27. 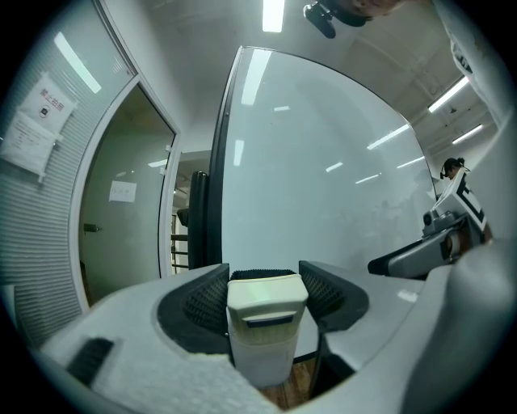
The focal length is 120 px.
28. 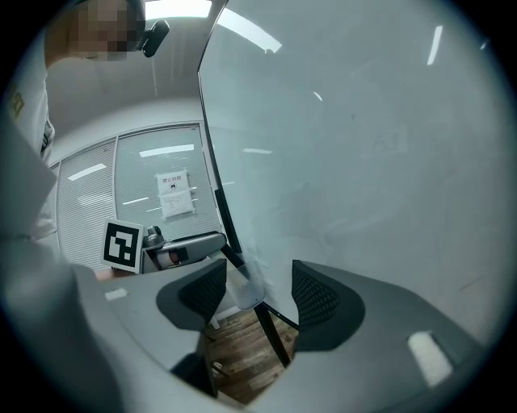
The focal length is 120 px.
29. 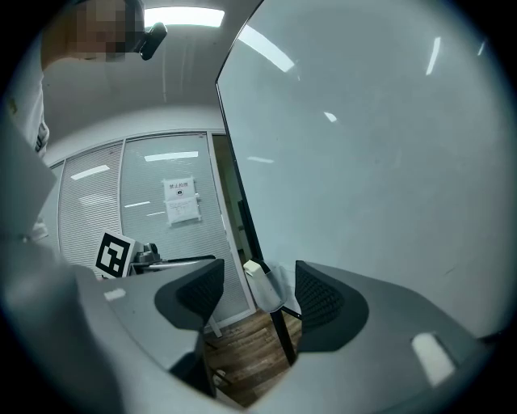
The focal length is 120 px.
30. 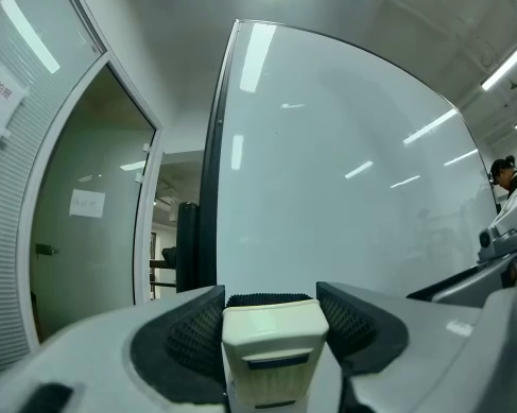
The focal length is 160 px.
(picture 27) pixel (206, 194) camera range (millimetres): 144
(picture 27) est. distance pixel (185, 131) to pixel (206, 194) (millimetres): 1983
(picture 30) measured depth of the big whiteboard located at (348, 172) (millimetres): 202
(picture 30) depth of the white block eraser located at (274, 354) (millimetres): 54
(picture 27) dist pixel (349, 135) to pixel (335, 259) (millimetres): 257
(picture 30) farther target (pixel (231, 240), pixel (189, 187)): pixel (189, 187)
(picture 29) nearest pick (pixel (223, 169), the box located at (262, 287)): box located at (262, 287)
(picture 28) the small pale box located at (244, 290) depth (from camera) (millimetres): 197
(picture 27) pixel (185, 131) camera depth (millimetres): 1462
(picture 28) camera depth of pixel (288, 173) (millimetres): 125
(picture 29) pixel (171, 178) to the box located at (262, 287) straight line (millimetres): 1359
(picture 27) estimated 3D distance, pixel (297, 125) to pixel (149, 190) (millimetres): 1506
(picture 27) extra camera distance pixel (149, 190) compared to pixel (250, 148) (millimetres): 858
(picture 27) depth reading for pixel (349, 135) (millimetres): 214
